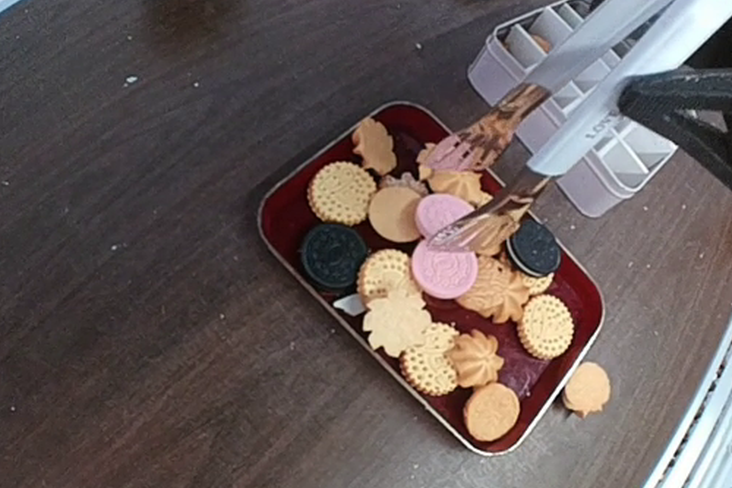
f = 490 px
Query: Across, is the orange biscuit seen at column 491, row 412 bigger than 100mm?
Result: nope
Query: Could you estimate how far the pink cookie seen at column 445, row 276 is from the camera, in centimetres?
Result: around 32.6cm
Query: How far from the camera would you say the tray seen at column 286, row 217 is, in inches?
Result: around 13.1in
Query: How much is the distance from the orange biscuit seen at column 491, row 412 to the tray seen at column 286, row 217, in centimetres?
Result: around 19.3cm
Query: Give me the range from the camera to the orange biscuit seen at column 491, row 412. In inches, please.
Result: around 12.6in
